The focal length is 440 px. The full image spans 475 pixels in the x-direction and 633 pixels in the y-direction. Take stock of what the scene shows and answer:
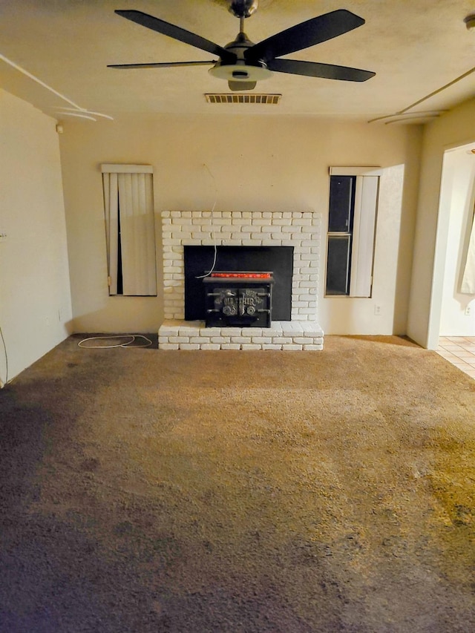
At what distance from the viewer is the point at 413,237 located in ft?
16.1

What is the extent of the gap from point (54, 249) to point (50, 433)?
237 cm

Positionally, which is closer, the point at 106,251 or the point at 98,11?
the point at 98,11

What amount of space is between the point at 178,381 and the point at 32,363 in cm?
144

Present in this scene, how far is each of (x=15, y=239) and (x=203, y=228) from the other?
5.88 feet

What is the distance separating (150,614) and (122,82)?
3330mm

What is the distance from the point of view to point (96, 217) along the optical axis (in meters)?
4.82

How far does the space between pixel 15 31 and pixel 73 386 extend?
7.83 ft

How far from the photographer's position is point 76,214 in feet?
15.8

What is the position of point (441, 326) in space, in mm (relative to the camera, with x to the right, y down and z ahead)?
(2372, 112, 5152)

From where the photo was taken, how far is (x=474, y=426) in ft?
9.49

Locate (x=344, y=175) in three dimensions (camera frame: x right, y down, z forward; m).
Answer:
(1.14, -1.51, 4.76)

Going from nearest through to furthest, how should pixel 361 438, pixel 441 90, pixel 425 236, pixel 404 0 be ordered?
1. pixel 404 0
2. pixel 361 438
3. pixel 441 90
4. pixel 425 236

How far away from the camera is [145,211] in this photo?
4820mm

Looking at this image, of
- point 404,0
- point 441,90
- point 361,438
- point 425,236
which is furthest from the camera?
point 425,236

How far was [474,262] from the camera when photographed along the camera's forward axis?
4.92m

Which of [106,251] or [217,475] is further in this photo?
[106,251]

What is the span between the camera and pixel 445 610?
5.12 ft

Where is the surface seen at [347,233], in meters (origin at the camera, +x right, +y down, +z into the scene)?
(1.21, -0.92, 4.89)

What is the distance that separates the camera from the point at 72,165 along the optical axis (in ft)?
15.5

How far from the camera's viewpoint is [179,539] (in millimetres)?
1889

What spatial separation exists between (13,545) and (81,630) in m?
0.57

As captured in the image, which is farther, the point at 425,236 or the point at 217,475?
the point at 425,236
